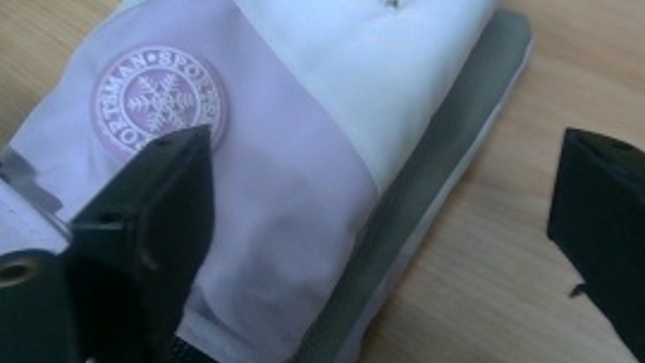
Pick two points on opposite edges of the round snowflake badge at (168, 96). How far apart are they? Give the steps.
True size ~ 2.7 cm
Endpoints: (95, 109), (217, 88)
Size in pixels = sqrt((217 - 95)**2 + (109 - 88)**2) = 124 px
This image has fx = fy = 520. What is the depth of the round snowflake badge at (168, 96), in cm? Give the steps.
Depth = focal length * true size / size in pixels = 520 * 2.7 / 124 = 11.3 cm
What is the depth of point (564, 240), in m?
0.097
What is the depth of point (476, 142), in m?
0.181
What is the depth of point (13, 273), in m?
0.062
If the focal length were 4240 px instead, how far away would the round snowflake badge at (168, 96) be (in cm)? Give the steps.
Depth = focal length * true size / size in pixels = 4240 * 2.7 / 124 = 92.3 cm
